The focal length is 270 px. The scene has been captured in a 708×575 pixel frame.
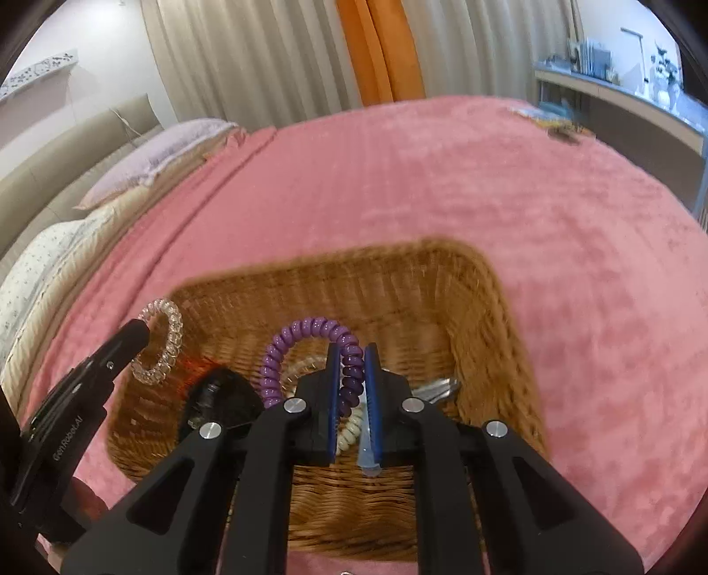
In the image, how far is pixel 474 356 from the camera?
15.0 centimetres

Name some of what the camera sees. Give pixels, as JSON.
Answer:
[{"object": "cream spiral tie", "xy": [349, 431]}, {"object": "clear tie", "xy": [161, 345]}, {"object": "purple spiral hair tie", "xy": [301, 336]}]

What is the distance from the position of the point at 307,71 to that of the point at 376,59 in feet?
1.453

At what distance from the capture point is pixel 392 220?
32.2 centimetres

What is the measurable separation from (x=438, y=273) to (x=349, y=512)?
0.168 meters

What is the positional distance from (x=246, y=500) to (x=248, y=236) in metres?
0.393

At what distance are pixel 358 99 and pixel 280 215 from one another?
1529mm

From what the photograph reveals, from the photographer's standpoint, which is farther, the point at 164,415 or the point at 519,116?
the point at 519,116

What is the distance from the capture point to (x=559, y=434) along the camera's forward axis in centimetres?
12.0

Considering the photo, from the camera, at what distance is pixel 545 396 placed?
0.142m

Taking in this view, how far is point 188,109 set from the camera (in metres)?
1.469

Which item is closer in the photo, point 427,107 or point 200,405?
point 200,405

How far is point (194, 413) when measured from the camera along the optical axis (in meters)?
0.135

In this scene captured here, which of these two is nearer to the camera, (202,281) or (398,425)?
(398,425)

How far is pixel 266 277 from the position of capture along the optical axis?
0.703 ft

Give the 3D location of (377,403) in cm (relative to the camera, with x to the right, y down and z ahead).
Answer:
(0.8, 3.6, 8.0)

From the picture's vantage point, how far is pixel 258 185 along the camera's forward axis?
1.824 feet

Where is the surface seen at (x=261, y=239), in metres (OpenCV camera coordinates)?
(-0.131, -0.069, 0.371)
